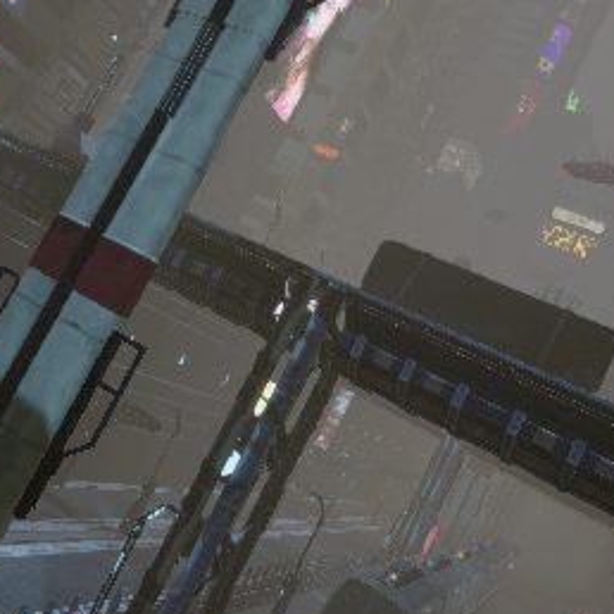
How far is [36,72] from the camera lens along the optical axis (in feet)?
126

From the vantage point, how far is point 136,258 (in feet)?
42.6

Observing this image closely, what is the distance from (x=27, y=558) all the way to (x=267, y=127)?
41984mm

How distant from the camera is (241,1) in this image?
13.6m

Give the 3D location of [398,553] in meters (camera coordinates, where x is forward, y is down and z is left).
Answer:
(49.24, 14.84, -5.50)

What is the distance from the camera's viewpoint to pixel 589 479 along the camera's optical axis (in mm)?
17181

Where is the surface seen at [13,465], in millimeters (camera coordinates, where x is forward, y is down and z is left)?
(12690, 2543, 4884)

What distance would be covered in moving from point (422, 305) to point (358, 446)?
56.9m

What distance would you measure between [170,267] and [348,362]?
6.02 meters

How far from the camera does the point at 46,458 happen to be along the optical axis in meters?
12.9

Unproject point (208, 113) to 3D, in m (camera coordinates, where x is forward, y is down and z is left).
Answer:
(13.25, -3.52, 1.79)

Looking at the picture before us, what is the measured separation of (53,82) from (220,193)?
18323mm

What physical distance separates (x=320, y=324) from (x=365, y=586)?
399 inches

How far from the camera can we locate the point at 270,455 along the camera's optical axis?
20261 millimetres

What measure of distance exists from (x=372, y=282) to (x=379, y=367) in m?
6.65

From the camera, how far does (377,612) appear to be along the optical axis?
24.9m

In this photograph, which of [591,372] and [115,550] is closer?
[591,372]

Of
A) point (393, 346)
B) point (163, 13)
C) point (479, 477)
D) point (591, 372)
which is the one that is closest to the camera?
point (393, 346)

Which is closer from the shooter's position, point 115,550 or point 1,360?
point 1,360

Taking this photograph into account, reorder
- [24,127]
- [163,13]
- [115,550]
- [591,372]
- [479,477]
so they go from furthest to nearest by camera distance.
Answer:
[479,477] > [163,13] > [24,127] > [115,550] > [591,372]

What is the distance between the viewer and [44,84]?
4112 centimetres

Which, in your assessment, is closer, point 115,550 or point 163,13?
point 115,550

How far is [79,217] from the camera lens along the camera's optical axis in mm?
13499
